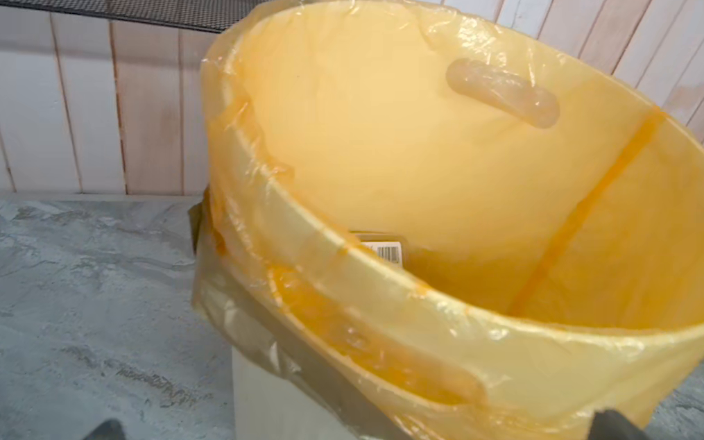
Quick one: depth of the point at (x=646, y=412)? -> 19 cm
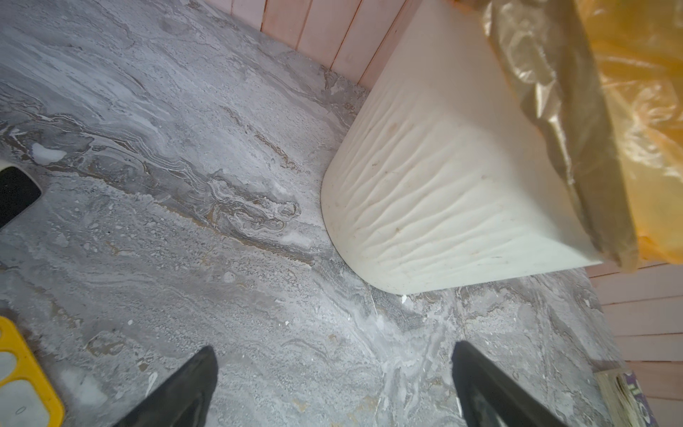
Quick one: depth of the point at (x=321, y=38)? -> 43 cm
